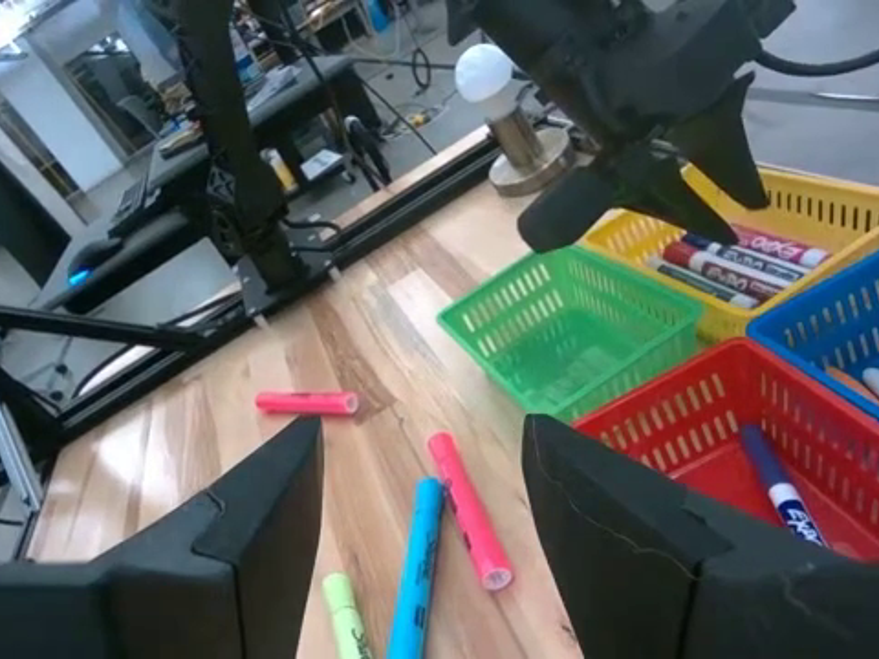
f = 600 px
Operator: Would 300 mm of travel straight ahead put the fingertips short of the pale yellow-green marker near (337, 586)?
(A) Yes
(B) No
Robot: (B) No
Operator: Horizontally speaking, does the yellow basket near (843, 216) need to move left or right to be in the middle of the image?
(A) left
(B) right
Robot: (A) left
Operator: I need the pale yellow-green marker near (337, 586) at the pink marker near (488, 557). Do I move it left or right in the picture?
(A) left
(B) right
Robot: (B) right
